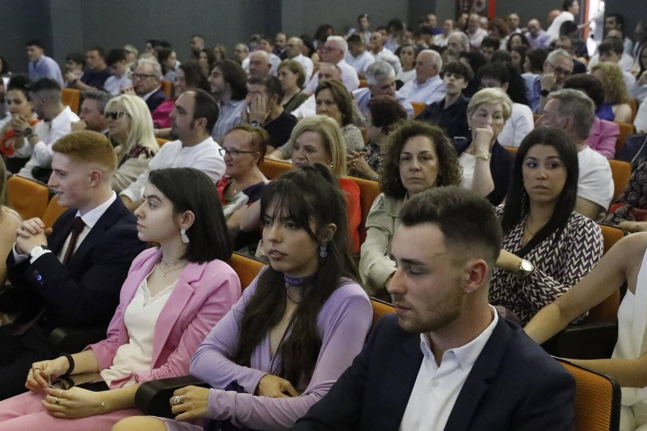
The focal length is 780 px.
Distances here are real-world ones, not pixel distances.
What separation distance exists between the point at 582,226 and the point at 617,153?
2.58m

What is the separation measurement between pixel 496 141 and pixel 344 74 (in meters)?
4.09

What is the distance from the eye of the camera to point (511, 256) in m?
2.30

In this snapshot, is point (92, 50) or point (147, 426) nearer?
point (147, 426)

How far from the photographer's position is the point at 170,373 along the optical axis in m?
2.17

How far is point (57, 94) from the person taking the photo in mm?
5444

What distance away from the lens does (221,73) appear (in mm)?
5817

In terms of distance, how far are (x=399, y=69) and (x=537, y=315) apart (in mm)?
7836

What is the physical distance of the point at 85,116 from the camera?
17.6 feet

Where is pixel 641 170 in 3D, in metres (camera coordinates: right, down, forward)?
(1.45, -0.21, 3.51)

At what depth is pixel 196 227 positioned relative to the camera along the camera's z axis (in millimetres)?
2356

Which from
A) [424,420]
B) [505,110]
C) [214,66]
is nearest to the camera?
[424,420]

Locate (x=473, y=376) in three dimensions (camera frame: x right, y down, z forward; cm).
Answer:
(29, 31, 147)

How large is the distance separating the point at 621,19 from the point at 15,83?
6.93 meters

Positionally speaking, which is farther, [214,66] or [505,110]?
[214,66]

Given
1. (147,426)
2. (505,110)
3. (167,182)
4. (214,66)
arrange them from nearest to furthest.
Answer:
(147,426), (167,182), (505,110), (214,66)

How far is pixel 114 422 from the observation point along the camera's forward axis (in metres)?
2.04

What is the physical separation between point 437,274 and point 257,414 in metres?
0.58

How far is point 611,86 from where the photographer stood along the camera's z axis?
5.48m

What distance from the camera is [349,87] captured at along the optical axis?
7.80 m

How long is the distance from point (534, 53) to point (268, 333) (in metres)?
6.17

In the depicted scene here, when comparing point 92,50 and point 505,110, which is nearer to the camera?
point 505,110

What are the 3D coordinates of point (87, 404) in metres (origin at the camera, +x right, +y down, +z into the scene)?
(-0.61, 0.49, 2.02)
